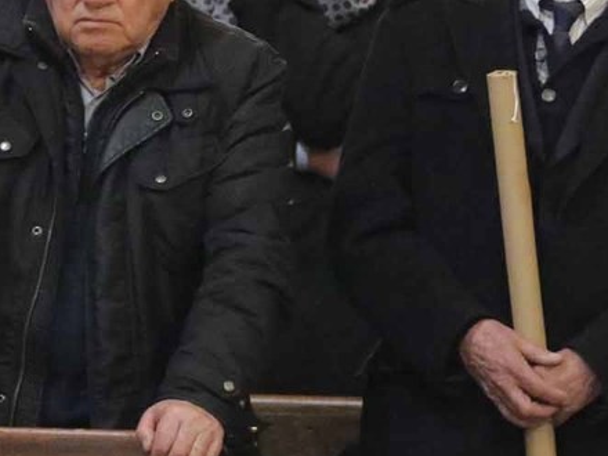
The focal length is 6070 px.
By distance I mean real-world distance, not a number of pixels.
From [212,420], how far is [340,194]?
0.83 meters

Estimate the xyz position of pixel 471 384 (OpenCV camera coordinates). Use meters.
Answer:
(0.25, 0.24, 9.21)

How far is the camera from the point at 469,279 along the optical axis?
9.33m

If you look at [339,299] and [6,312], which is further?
[339,299]

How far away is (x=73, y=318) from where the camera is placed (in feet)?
30.2

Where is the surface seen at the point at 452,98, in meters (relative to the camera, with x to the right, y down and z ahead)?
(0.23, -0.20, 9.42)

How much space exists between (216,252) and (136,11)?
0.39 meters

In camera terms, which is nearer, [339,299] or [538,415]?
[538,415]

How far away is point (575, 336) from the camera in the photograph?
9.16 metres

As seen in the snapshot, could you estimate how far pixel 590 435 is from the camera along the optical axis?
9.24 metres

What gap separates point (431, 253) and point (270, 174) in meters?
0.32

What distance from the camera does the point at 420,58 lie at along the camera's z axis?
31.2 feet

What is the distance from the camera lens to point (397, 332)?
917 cm

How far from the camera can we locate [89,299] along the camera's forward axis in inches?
361

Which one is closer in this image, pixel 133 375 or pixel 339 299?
pixel 133 375

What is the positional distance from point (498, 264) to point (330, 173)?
181cm

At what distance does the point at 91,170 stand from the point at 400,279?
504 millimetres

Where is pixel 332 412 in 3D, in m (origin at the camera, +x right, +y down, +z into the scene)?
(0.05, 0.31, 10.24)

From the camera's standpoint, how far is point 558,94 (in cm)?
944

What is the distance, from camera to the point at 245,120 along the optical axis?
9.41m

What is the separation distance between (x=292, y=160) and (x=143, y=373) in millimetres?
724
